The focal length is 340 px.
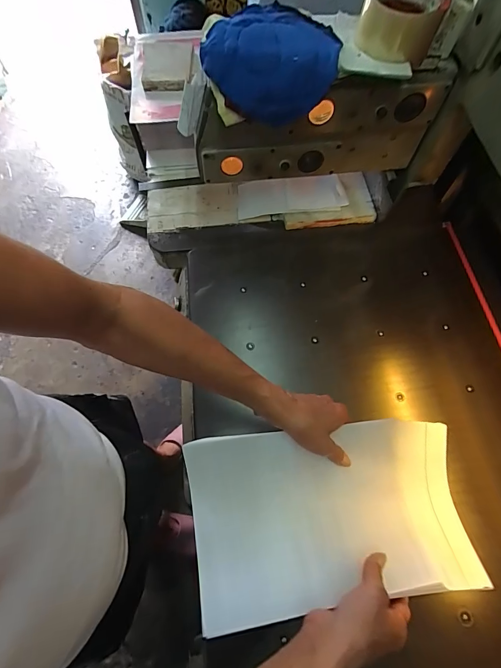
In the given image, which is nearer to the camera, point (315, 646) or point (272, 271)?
point (315, 646)

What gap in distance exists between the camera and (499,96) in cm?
42.9

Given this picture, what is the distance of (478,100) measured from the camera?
45.2 centimetres

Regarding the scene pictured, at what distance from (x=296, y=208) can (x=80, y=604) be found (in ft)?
2.239

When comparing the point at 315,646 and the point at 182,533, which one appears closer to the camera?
the point at 315,646

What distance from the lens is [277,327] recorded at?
61.5cm

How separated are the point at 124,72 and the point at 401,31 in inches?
55.16

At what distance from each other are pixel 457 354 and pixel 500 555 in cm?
29.6

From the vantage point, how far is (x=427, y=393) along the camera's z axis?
576 millimetres

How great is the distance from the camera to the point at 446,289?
640 mm

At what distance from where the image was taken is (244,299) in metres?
0.635

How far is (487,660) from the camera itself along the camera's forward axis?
450 millimetres

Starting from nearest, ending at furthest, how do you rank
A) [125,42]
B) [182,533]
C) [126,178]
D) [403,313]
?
1. [403,313]
2. [182,533]
3. [125,42]
4. [126,178]

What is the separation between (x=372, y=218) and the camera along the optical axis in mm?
701

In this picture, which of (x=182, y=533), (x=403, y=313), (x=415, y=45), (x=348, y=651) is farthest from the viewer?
(x=182, y=533)

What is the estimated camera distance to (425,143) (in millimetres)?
574

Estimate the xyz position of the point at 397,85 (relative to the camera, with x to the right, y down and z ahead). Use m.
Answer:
(0.209, -0.355, 0.478)

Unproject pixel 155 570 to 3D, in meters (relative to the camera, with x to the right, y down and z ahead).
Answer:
(-0.327, 0.814, 1.171)

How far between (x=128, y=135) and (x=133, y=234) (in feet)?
1.618

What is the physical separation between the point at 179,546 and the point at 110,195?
1.863 m

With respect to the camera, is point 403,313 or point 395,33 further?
point 403,313

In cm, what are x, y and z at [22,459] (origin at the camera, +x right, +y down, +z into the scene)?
(-15.8, 8.7, 23.1)

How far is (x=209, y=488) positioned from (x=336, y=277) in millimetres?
440
